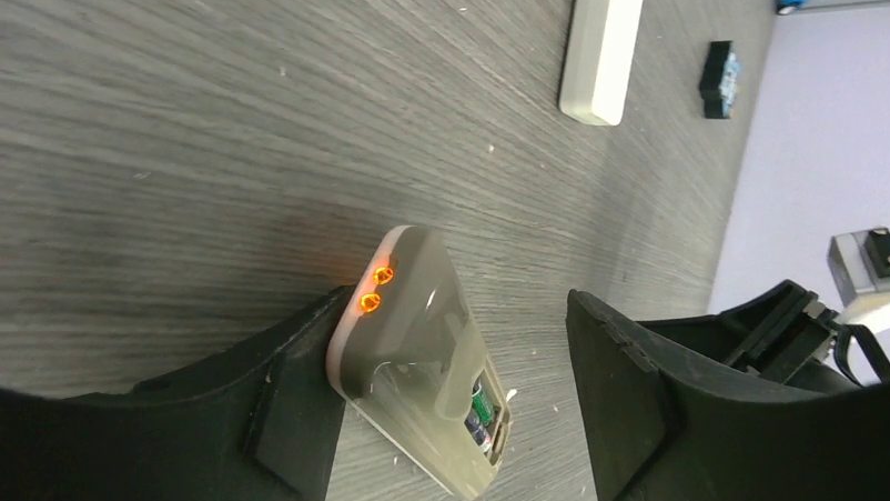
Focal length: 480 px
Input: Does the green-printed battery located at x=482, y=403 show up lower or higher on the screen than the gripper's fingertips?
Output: lower
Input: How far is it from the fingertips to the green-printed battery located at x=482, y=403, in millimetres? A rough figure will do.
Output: 39 mm
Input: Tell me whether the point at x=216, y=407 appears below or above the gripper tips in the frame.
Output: below
